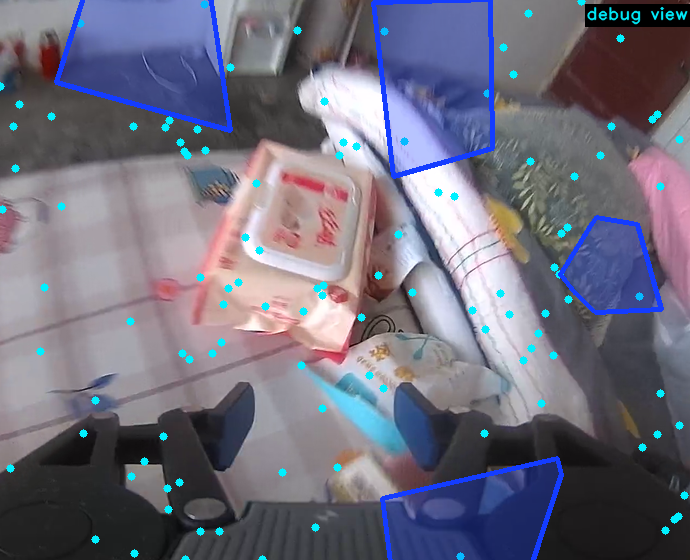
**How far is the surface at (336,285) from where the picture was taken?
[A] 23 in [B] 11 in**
[B]

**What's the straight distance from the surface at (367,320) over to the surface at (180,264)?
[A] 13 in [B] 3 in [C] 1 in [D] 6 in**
[D]

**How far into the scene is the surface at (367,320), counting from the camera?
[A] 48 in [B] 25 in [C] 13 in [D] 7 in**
[C]

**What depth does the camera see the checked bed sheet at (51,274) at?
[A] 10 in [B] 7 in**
[A]

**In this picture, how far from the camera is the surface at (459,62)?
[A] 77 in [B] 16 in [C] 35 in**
[A]

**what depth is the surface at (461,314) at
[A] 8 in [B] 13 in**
[B]

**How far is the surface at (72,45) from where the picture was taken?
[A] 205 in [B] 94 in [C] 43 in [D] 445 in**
[C]

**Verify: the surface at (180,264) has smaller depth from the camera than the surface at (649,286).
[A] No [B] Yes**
[B]

